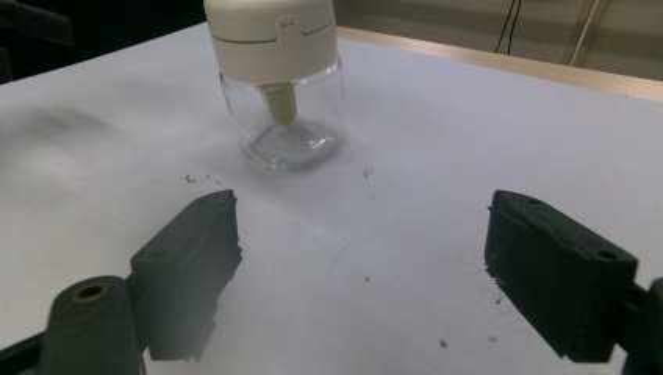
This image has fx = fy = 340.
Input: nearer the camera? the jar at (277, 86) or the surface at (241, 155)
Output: Of the jar at (277, 86) and the surface at (241, 155), the camera is closer to the jar at (277, 86).
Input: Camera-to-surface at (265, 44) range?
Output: From the viewpoint of this photo, the surface at (265, 44) is 7.5 inches away.
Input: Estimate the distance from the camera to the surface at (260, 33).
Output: The surface at (260, 33) is at a depth of 7.4 inches.
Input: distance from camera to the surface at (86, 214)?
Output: In camera coordinates, the surface at (86, 214) has a depth of 9.1 inches.
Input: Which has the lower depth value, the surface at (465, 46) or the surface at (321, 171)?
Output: Of the surface at (465, 46) and the surface at (321, 171), the camera is closer to the surface at (321, 171).
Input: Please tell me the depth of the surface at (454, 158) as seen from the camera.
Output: From where the picture was taken, the surface at (454, 158) is about 9.8 inches away.
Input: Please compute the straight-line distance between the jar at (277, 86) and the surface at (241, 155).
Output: Taking depth into account, the jar at (277, 86) and the surface at (241, 155) are 3.3 inches apart.
